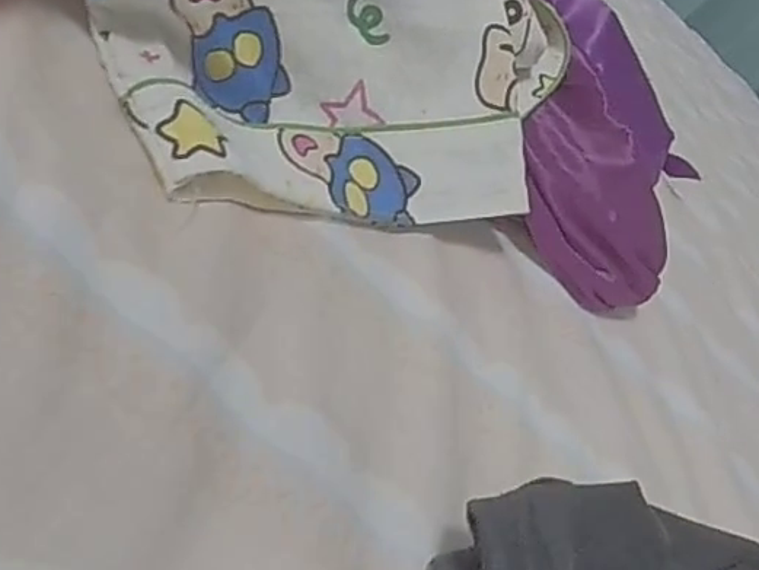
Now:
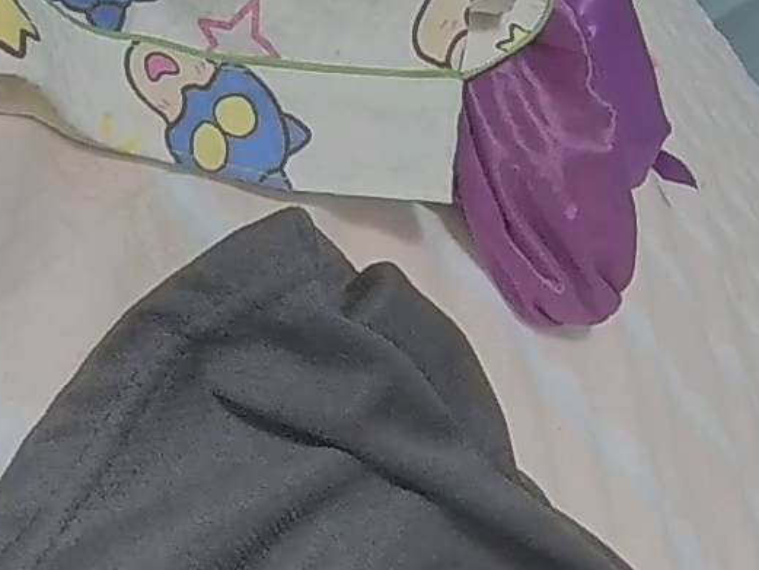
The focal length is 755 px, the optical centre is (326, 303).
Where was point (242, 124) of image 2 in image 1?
[370, 179]
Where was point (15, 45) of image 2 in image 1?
[217, 148]
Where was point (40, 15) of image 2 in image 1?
[215, 120]
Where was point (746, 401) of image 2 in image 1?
out of view
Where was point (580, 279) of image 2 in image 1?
[625, 267]
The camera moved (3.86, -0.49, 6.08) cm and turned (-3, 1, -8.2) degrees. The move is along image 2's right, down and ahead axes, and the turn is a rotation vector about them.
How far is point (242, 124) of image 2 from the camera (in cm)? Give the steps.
Match in image 1: (370, 179)
Lens distortion: small
Without the rotation = (370, 179) rotated by (3, -1, 8.2) degrees = (377, 145)
Disparity in x = 377 - 242 = 135 px
Pixels from centre = 377 - 326 = 51 px
Depth = (focal length * move right - pixels from centre * move ahead) / disparity = (755 * 3.86 - 51 * 6.08) / 135 = (2914.3 - 310.08) / 135 = 2604.22 / 135 = 19.3 cm
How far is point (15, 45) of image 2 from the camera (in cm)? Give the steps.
Match in image 1: (217, 148)
Lens distortion: too large to triangulate
Estimated depth ~ 15.5 cm
